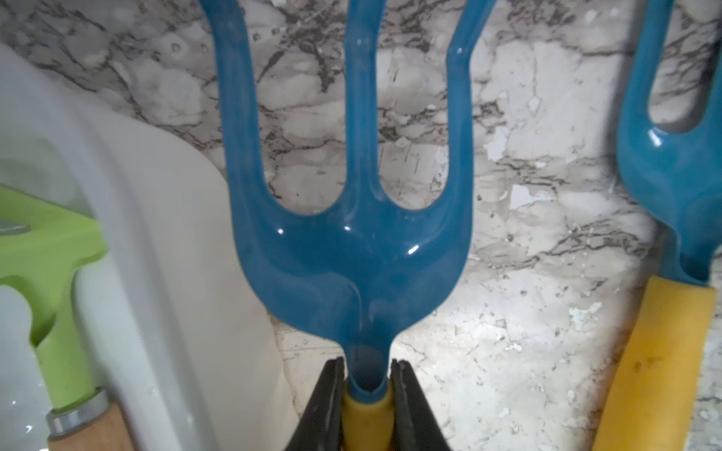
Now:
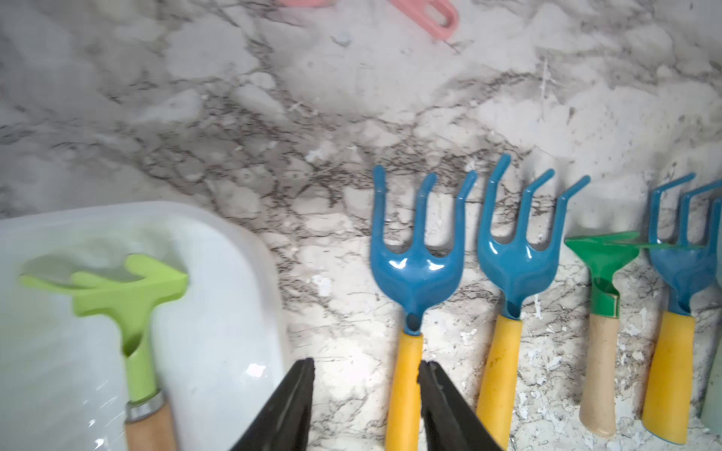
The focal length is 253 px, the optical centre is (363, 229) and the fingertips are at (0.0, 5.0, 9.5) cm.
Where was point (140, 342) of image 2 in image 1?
[53, 325]
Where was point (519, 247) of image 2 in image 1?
[709, 140]
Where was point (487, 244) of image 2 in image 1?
[638, 140]
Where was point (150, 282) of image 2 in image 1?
[57, 236]
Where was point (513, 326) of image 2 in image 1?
[695, 298]
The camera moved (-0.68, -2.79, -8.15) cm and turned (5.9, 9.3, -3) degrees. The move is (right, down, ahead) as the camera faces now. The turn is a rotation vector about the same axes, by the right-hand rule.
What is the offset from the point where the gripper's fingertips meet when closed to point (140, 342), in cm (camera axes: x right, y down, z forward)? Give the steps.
Match in image 1: (53, 325)
Lens distortion: small
With the camera's turn undone = (53, 325) rotated by (-5.9, -9.3, 3) degrees = (-107, 365)
Disparity in x = -107 - 140 = -247 px
Pixels from centre = -107 - 363 = -470 px
Depth = (focal length × move right - pixels from centre × move ahead) / disparity = (253 × (-0.68) - (-470) × (-8.15)) / (-247) = (-172.04 - 3830.5) / (-247) = -4002.54 / (-247) = 16.2 cm
Right of the camera ≈ -14.4 cm
Down from the camera ≈ 6.8 cm
From the fingertips = (right, down, depth) - fingertips = (-14.4, 6.8, 16.2) - (0.0, 5.0, 9.5) = (-14.4, 1.8, 6.7) cm
Between the fingers? no
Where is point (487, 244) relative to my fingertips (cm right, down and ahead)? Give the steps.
Match in image 1: (638, 140)
Lens distortion: small
With the camera's turn undone = (638, 140) rotated by (-5.9, -9.3, 3) degrees = (559, 190)
Disparity in x = 559 - 487 = 72 px
Pixels from centre = 559 - 363 = 196 px
Depth = (focal length × move right - pixels from centre × move ahead) / disparity = (253 × (-0.68) - 196 × (-8.15)) / 72 = (-172.04 - (-1597.4)) / 72 = 1425.36 / 72 = 19.8 cm
Right of the camera = (x - centre x) × depth / focal length = (487 - 363) × 19.8 / 253 = 9.7 cm
Down from the camera = (y - centre y) × depth / focal length = (244 - 229) × 19.8 / 253 = 1.2 cm
From the fingertips = (right, down, depth) - fingertips = (9.7, 1.2, 19.8) - (0.0, 5.0, 9.5) = (9.7, -3.8, 10.3) cm
Between the fingers? no
